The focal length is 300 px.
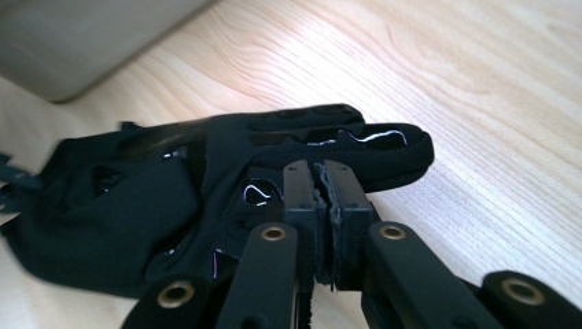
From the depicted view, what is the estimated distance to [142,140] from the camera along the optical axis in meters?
0.178

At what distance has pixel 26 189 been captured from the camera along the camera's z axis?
0.507ft

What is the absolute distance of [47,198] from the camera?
6.20 inches

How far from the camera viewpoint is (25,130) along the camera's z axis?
0.216 meters

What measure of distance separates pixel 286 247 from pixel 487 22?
20.5 cm

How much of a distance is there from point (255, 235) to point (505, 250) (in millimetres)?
129

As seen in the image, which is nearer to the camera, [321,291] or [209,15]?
[321,291]

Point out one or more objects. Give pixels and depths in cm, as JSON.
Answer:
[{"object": "cloth", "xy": [137, 206], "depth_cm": 14.3}]

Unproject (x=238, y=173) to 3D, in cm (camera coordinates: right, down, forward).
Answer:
(-2.5, 0.4, 14.1)

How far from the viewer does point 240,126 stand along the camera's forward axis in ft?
0.531

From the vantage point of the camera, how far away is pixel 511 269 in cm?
13.4

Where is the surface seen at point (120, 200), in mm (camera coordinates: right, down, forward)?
(-84, 18, 146)

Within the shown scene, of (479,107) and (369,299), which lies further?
(479,107)

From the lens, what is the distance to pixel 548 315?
48mm

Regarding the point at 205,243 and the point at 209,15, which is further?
the point at 209,15

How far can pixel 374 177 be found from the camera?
0.412 ft

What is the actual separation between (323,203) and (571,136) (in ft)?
0.503

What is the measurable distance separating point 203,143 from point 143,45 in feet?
0.381
